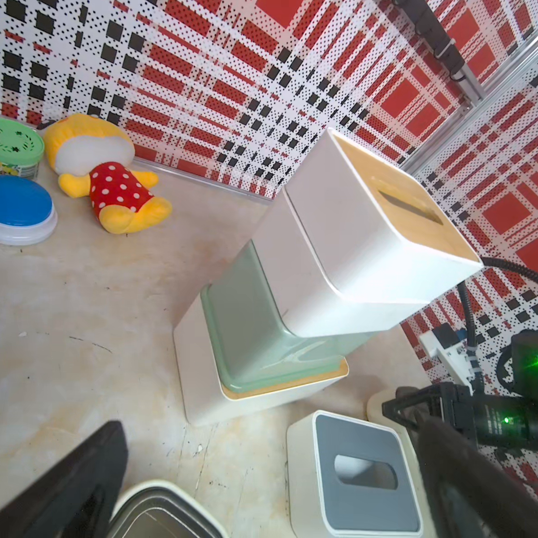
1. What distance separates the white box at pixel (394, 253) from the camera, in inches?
8.0
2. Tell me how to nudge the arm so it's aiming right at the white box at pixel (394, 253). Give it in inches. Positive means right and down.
[+3.2, -0.2]
